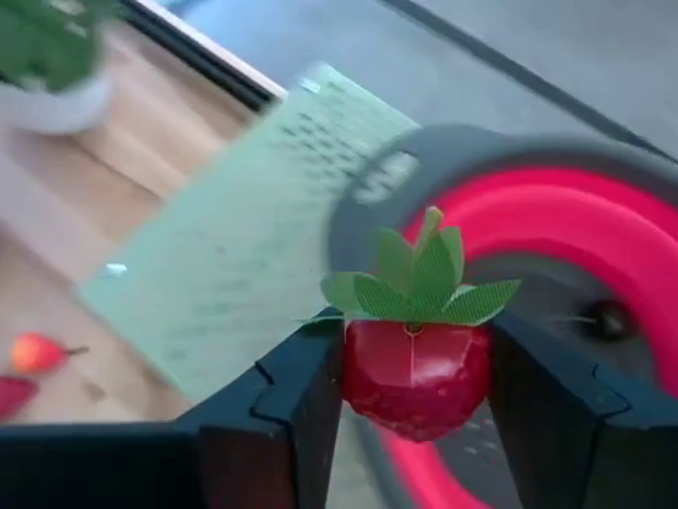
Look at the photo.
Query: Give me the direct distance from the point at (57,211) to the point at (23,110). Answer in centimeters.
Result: 8.8 cm
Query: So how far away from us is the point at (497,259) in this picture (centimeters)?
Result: 25.1 cm
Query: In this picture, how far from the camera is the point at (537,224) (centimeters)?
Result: 23.6 cm
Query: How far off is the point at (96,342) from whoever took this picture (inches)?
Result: 15.3 in
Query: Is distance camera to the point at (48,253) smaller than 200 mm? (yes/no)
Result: no
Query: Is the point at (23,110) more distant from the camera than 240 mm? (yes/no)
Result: yes
